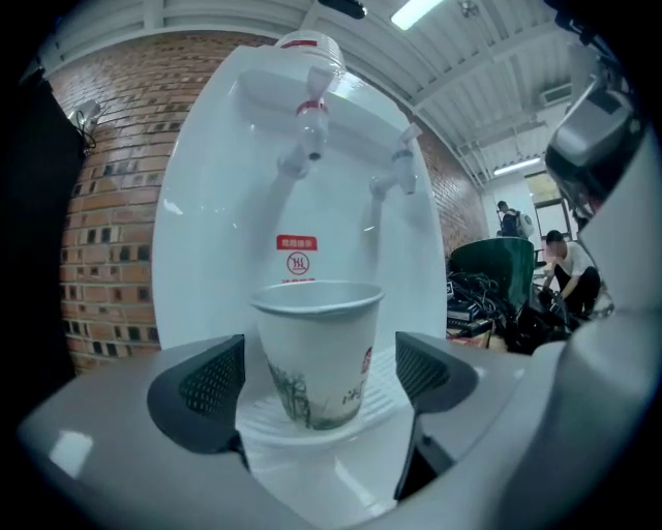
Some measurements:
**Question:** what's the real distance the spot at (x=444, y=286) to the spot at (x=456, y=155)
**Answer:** Straight line: 343.8 cm.

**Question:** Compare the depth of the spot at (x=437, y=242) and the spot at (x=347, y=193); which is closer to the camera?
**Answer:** Pretty sure it's the spot at (x=347, y=193).

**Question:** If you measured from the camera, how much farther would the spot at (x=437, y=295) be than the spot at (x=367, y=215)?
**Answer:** By about 3.3 cm.

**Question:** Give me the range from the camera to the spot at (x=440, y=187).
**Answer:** Looks like 123.5 cm.

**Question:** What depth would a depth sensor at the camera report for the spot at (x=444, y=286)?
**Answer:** Estimated at 18.1 cm.

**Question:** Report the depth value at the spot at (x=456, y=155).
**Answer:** Looks like 202.1 cm.

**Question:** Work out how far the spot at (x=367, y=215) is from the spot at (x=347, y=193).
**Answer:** I'd say 2.9 cm.

